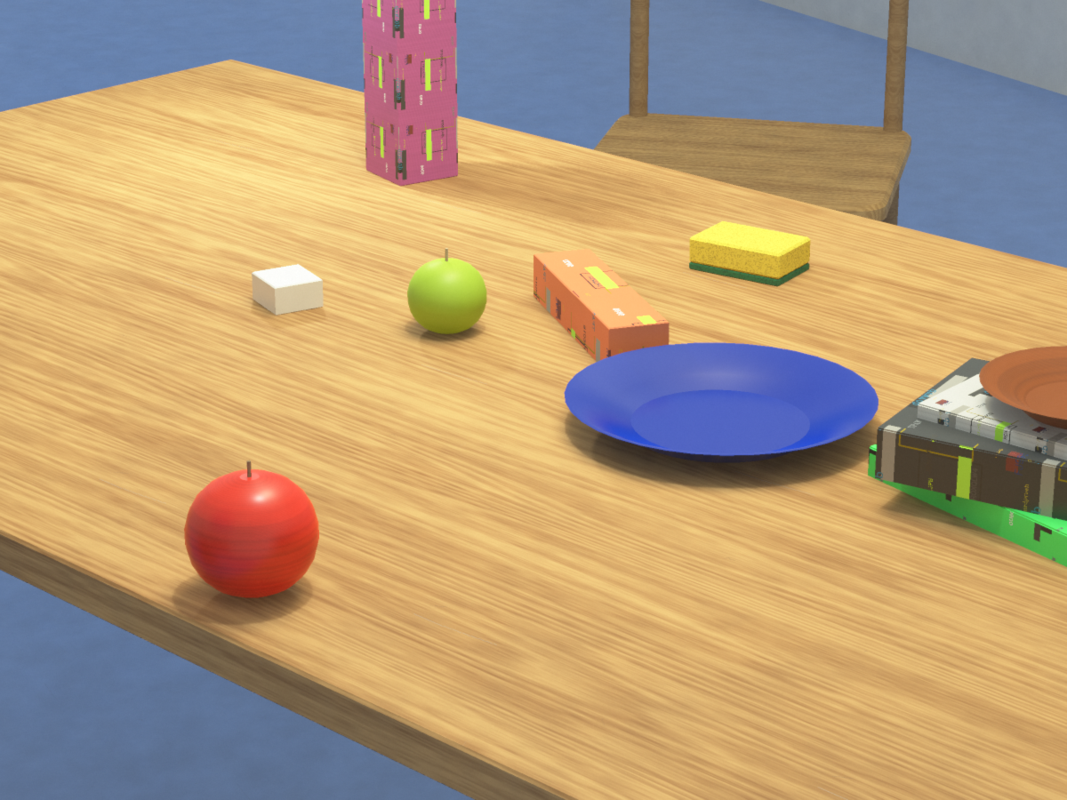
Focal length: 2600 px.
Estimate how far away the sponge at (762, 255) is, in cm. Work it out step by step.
Real span ≈ 9.9 cm
Opposite edges: (690, 242), (808, 264)
Span in pixels = √((808 - 690)² + (264 - 242)²) = 120 px
Distance = focal length × real span / span in pixels = 2600 × 9.9 / 120 = 214.5 cm
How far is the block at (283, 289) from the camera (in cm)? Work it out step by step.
Real span ≈ 5.9 cm
Opposite edges: (252, 295), (322, 283)
Span in pixels = √((322 - 252)² + (295 - 283)²) = 71 px
Distance = focal length × real span / span in pixels = 2600 × 5.9 / 71 = 216.1 cm
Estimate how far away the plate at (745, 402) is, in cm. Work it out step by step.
Real span ≈ 21.9 cm
Opposite edges: (565, 402), (878, 402)
Span in pixels = 878 - 565 = 313 px
Distance = focal length × real span / span in pixels = 2600 × 21.9 / 313 = 181.9 cm
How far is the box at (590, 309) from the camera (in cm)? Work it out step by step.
Real span ≈ 5.9 cm
Opposite edges: (570, 332), (620, 278)
Span in pixels = √((620 - 570)² + (332 - 278)²) = 74 px
Distance = focal length × real span / span in pixels = 2600 × 5.9 / 74 = 207.3 cm
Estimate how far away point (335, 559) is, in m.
1.63
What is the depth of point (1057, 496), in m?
1.63
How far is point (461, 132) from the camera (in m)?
2.57
